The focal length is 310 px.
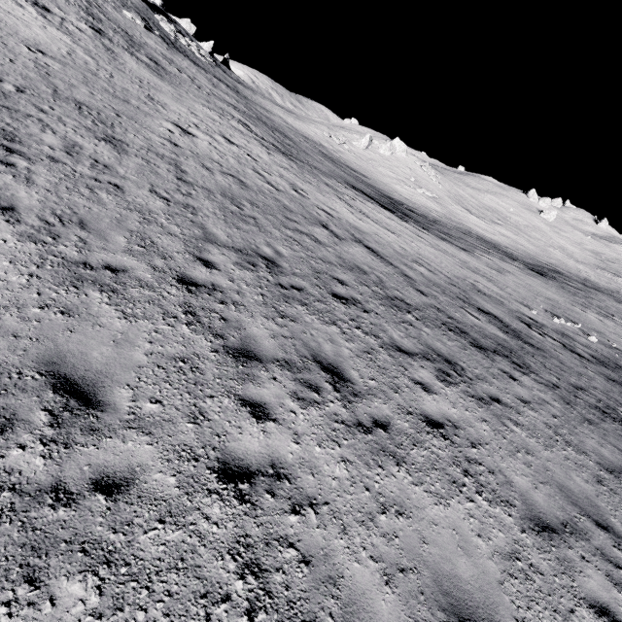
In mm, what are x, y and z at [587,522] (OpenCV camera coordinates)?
(5119, 3914, 5758)

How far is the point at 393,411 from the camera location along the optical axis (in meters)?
6.02

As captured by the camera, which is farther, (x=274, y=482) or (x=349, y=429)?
(x=349, y=429)

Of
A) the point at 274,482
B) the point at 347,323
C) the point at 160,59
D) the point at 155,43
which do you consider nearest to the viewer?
the point at 274,482

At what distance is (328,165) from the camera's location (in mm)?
30359

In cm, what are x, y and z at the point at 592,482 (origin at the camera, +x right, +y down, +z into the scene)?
(615, 375, 680)

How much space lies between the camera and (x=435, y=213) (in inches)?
1634

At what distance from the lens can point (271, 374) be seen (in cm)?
551

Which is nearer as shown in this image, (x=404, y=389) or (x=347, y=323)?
(x=404, y=389)

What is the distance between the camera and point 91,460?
3428 millimetres

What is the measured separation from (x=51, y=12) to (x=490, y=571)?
34179mm

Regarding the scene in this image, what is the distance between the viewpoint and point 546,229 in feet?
223

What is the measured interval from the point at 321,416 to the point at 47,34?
2555 cm

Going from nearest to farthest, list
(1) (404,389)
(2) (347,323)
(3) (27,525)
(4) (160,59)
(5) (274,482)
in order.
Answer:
(3) (27,525)
(5) (274,482)
(1) (404,389)
(2) (347,323)
(4) (160,59)

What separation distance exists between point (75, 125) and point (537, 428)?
16798mm

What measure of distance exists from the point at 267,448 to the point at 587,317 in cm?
2768

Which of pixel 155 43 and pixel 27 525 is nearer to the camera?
pixel 27 525

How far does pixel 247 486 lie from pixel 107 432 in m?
1.80

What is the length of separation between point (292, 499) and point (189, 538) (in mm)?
1258

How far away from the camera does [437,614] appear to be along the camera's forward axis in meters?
3.58

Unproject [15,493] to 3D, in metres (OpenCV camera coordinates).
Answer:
(-2.82, 1.74, 2.97)

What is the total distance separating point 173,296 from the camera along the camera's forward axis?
6.08 metres

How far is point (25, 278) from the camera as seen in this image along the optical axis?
5.00m
